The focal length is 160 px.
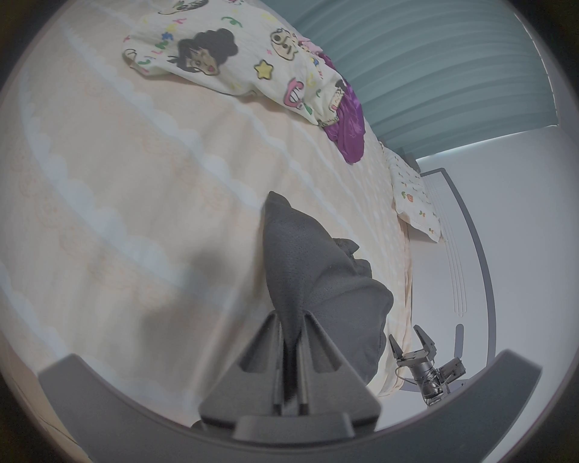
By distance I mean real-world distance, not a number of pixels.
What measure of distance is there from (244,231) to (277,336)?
0.257 ft

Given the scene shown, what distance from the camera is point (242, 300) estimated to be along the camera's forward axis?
10.5 cm

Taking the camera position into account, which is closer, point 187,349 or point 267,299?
point 187,349

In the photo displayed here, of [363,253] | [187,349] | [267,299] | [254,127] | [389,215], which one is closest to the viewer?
[187,349]

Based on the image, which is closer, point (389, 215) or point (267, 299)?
point (267, 299)

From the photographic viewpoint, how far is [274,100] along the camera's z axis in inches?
5.89

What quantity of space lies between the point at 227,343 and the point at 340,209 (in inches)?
8.91

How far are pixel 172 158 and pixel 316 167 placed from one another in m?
0.178

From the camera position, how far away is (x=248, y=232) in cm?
12.0

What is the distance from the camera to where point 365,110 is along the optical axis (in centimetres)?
108.7

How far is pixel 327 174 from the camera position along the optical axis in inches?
9.17

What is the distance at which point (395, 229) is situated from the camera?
1.979 ft

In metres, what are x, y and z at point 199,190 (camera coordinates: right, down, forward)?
(-0.062, -0.028, 0.097)

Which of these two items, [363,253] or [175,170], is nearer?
[175,170]

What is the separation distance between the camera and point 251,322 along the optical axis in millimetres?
105

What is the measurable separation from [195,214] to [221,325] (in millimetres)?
76

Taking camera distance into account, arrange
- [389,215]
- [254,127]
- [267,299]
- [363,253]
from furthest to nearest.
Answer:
[389,215] → [363,253] → [254,127] → [267,299]

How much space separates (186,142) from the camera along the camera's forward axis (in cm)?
9.3

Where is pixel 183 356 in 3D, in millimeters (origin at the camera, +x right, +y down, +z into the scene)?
(-64, 76, 67)

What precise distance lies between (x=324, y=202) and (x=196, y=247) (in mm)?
167

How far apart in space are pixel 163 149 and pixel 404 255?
993mm

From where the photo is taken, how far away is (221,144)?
0.373 feet

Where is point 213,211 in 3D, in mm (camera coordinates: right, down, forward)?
(-53, -14, 103)
